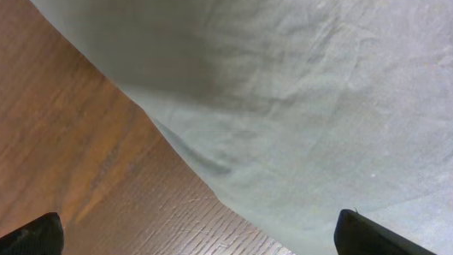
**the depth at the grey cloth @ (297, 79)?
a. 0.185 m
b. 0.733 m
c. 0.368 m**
a

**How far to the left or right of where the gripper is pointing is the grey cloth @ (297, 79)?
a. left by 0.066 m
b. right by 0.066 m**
b

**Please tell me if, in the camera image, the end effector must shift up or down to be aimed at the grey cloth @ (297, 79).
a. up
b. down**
a

